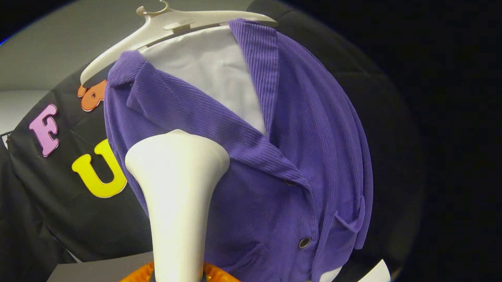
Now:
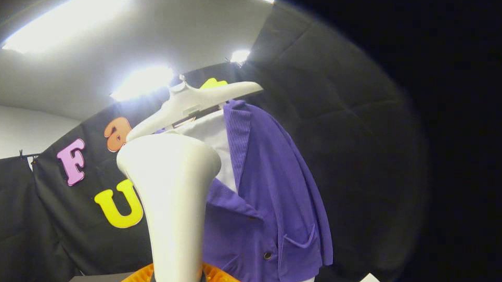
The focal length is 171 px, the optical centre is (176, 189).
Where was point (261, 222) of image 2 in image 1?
[304, 191]
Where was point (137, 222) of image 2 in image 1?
[120, 190]
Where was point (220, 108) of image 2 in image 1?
[222, 24]
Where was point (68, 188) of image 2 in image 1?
[44, 159]
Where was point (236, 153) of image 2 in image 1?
[261, 72]
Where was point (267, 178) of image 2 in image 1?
[313, 116]
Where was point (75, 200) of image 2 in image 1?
[52, 172]
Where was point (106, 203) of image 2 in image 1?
[85, 171]
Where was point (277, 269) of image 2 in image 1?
[312, 258]
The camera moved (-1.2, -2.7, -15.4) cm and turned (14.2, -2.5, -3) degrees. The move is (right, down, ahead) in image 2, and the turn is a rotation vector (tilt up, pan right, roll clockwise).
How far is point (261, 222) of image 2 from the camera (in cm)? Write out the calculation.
Match in image 1: (304, 191)
Lens distortion: too large to triangulate
Depth by eye ≈ 29.4 cm
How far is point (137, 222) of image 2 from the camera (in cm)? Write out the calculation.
Match in image 1: (120, 190)
Lens distortion: too large to triangulate
Depth by eye ≈ 95.2 cm
